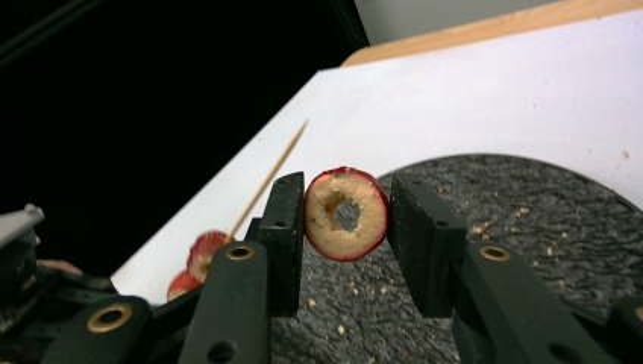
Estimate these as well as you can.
<question>How far away does the plate at column 514, row 197 sit from the point where this was shot?
A) 11 cm
B) 19 cm</question>
<answer>B</answer>
<question>Which one is farther, camera-wise: point column 589, row 29 or point column 633, row 128?
A) point column 589, row 29
B) point column 633, row 128</question>
<answer>A</answer>
<question>Depth order question: does the cored red fruit slice at column 346, row 213 come after point column 428, row 247 going away from the camera?
A) Yes
B) No</question>
<answer>A</answer>
<question>How much more depth does point column 393, row 114 have than point column 577, row 288?
A) 41 cm
B) 78 cm
C) 22 cm</question>
<answer>C</answer>
<question>what depth is point column 452, row 205 at
A) 40 cm
B) 21 cm</question>
<answer>B</answer>
<question>What's the depth to point column 449, row 91?
A) 20 cm
B) 33 cm
C) 13 cm
D) 53 cm</question>
<answer>B</answer>
<question>what is distance between the plate at column 514, row 197 and point column 393, row 114
A) 19 cm
B) 34 cm</question>
<answer>A</answer>
